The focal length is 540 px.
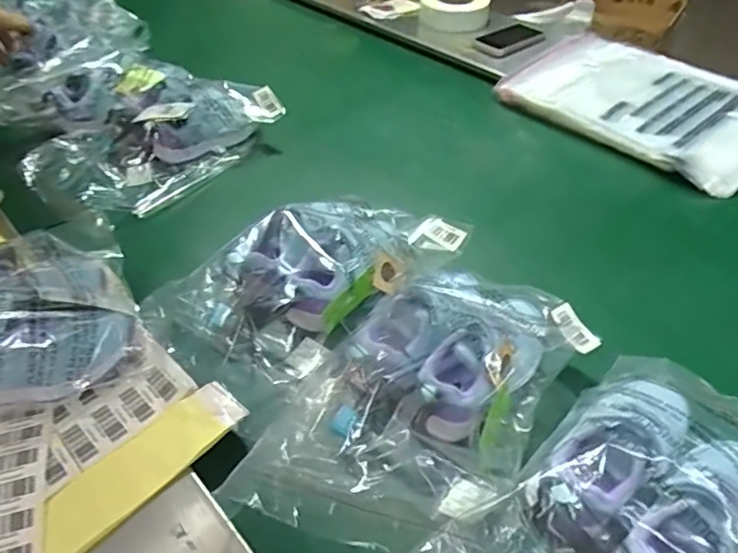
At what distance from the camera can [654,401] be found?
0.432m

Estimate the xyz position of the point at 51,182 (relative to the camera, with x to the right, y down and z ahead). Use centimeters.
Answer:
(-43.3, -12.8, 73.3)

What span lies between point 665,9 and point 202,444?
1940 millimetres

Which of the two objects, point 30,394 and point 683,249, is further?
point 683,249

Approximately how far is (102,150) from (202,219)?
188 millimetres

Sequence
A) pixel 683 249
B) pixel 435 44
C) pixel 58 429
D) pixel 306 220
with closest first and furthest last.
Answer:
pixel 58 429, pixel 306 220, pixel 683 249, pixel 435 44

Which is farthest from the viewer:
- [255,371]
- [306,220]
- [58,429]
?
[306,220]

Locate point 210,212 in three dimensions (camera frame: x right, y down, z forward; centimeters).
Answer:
(-22.4, -9.1, 76.2)

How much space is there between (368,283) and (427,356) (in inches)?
4.67

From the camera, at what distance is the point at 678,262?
2.228 feet

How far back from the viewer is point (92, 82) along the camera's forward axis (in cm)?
85.9

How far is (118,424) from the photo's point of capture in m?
0.453

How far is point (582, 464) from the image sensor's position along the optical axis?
383 mm

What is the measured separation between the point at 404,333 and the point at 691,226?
0.459m

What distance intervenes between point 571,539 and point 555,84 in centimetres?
73.9

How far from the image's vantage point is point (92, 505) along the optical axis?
0.405m

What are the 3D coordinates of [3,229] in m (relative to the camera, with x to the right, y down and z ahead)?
(-0.444, -0.058, 0.653)

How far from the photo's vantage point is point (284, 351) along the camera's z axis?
54.0 cm

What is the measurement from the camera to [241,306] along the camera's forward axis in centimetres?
53.4

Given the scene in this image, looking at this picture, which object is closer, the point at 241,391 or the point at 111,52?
the point at 241,391

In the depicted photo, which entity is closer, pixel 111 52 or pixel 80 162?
pixel 80 162

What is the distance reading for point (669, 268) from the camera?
67.6cm

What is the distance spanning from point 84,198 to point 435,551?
24.48 inches
